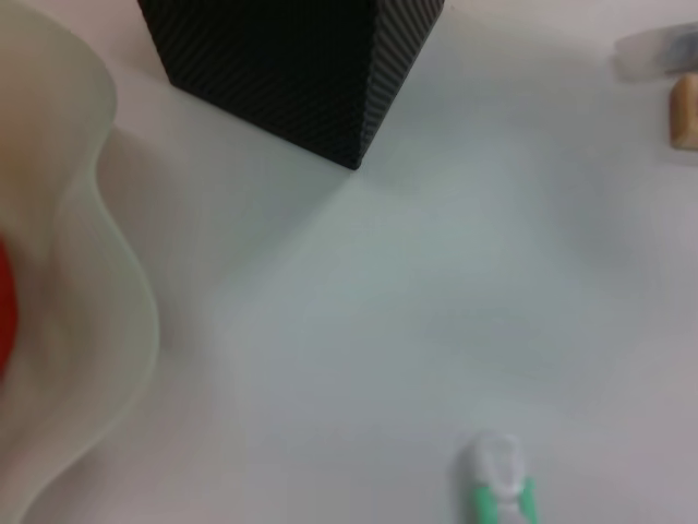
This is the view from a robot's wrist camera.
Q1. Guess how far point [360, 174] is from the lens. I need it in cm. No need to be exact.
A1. 22 centimeters, roughly.

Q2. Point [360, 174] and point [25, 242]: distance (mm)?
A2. I get 108 millimeters.

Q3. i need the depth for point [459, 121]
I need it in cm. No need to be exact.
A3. Approximately 23 centimeters.

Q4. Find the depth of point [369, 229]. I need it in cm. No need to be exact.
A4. 22 centimeters.

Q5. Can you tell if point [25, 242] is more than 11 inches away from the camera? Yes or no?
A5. no

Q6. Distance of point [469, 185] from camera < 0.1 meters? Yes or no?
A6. no

